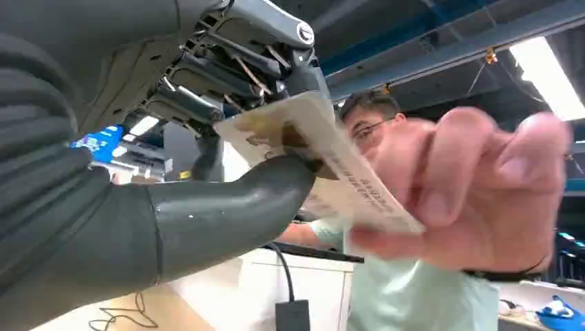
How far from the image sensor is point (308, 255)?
453mm

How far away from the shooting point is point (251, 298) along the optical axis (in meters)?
0.394

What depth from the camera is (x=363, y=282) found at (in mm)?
727

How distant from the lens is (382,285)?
0.682 metres

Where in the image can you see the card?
[324,162]

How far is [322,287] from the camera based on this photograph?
463 mm

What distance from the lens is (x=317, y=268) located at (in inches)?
18.16

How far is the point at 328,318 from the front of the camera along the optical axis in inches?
18.28
